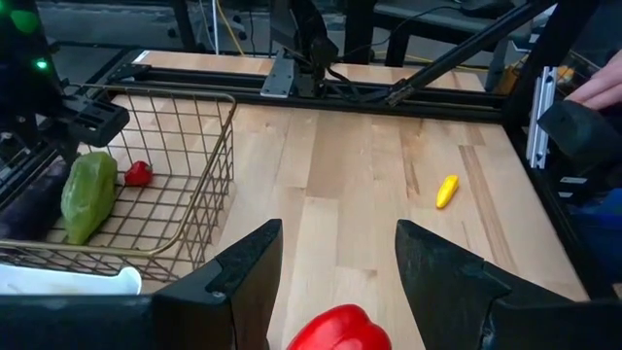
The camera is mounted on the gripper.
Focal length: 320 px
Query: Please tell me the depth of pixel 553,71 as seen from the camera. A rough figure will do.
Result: roughly 474 mm
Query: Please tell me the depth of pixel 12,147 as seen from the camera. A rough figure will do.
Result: roughly 451 mm
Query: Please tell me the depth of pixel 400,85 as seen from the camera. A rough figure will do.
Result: roughly 530 mm
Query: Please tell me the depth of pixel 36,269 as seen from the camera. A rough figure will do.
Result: roughly 291 mm
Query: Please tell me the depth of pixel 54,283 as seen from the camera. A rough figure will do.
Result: roughly 302 mm
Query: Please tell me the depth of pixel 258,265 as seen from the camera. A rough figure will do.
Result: roughly 74 mm
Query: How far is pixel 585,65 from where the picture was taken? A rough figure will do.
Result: roughly 797 mm
